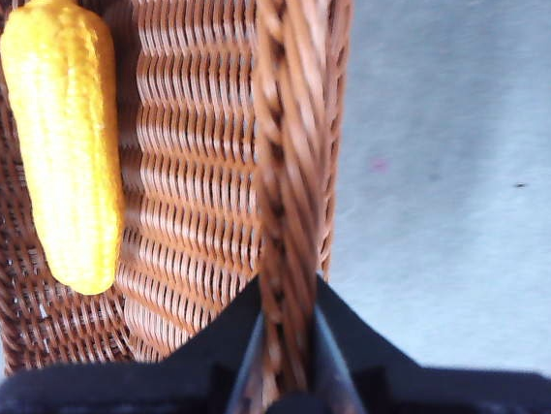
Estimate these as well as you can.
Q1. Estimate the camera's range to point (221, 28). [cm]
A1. roughly 17.3 centimeters

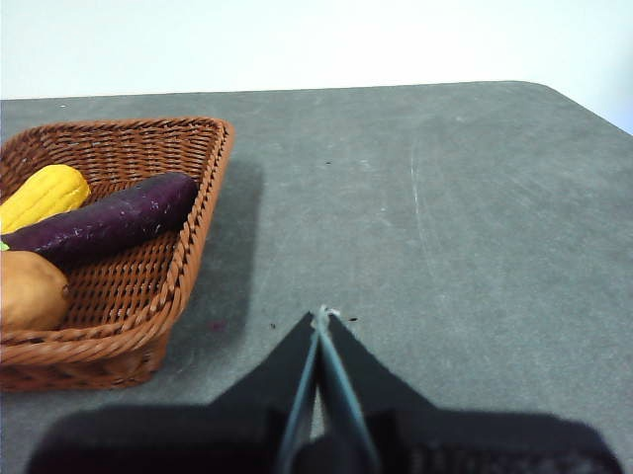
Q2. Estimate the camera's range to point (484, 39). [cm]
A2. roughly 68.5 centimeters

